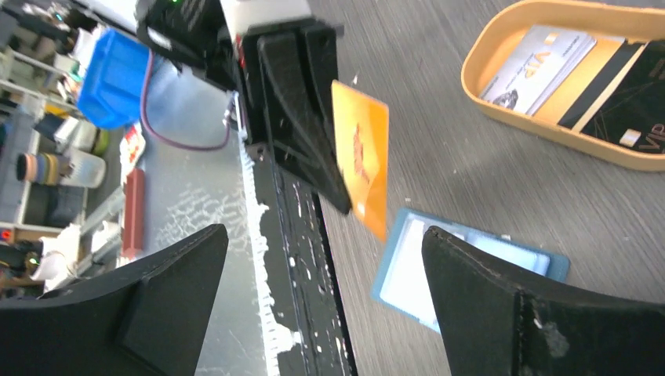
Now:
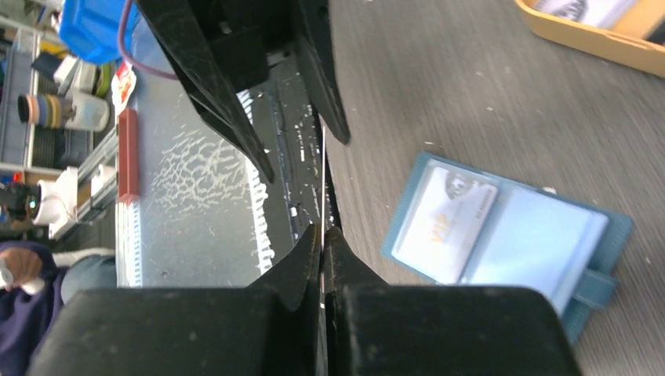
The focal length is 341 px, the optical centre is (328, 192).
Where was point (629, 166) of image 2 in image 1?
[562, 216]
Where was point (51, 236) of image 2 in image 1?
[46, 293]
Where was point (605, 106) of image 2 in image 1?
[541, 170]
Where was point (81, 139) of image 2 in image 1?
[75, 195]
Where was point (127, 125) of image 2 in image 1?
[134, 184]
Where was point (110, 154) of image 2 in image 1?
[115, 211]
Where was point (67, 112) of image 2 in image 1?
[64, 169]
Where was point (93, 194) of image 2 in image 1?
[95, 250]
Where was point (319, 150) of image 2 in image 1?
[314, 206]
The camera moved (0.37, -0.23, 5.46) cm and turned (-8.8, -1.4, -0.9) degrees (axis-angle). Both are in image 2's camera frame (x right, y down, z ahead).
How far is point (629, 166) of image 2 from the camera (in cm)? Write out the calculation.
In image 1: (562, 216)
Lens distortion: small
Corrected for the turn = (562, 216) rotated by (8.8, 1.4, 0.9) degrees = (575, 167)
Shift in x = 575 − 629 = -54 px
Pixels from centre = 575 − 328 = 247 px
Depth = (focal length × move right − pixels from centre × move ahead) / shift = (341 × 0.37 − 247 × 5.46) / (-54) = (126.17 − 1348.62) / (-54) = -1222.45 / (-54) = 22.6 cm
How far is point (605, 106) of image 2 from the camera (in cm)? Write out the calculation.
In image 1: (541, 170)
Lens distortion: small
Corrected for the turn = (541, 170) rotated by (8.8, 1.4, 0.9) degrees = (558, 119)
Shift in x = 558 − 605 = -47 px
Pixels from centre = 558 − 328 = 230 px
Depth = (focal length × move right − pixels from centre × move ahead) / shift = (341 × 0.37 − 230 × 5.46) / (-47) = (126.17 − 1255.8) / (-47) = -1129.63 / (-47) = 24.0 cm
